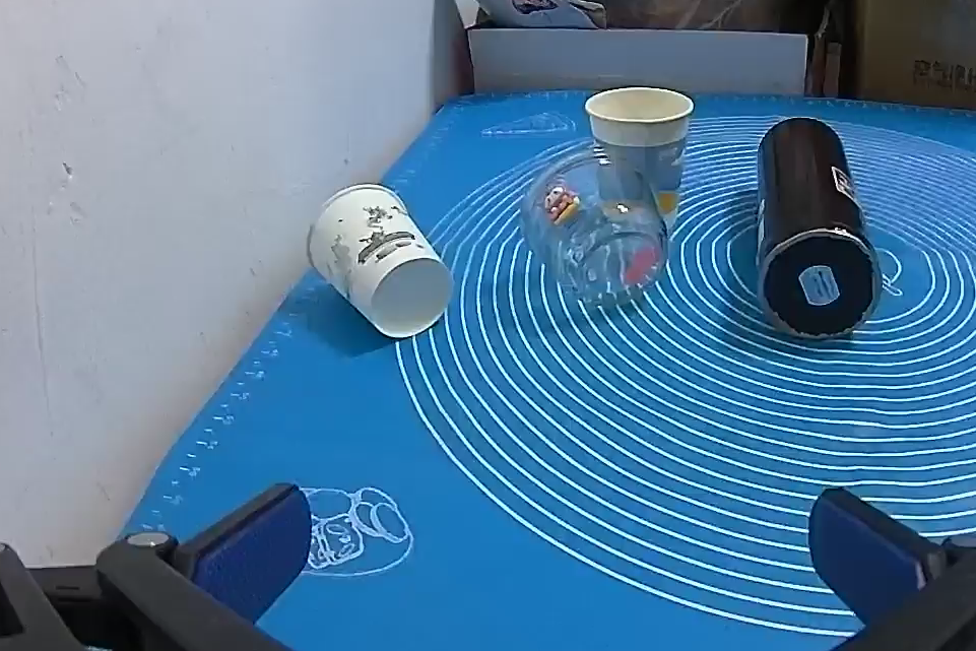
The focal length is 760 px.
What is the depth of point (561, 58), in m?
0.767
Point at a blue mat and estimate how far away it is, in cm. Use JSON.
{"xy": [662, 461], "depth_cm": 33.2}
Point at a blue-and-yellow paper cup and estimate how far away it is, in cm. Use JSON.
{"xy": [639, 134], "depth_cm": 46.0}
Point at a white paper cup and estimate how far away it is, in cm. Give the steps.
Location: (379, 256)
Edges: (344, 299), (417, 226)
Apparent span = sqrt((417 - 344)^2 + (299 - 226)^2) = 103 px
Real span: about 5.7 cm
Distance = focal length * real span / apparent span = 760 * 5.7 / 103 = 42.1 cm
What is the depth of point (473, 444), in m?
0.349
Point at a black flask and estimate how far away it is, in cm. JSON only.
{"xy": [814, 228], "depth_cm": 36.8}
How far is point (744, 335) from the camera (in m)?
0.407
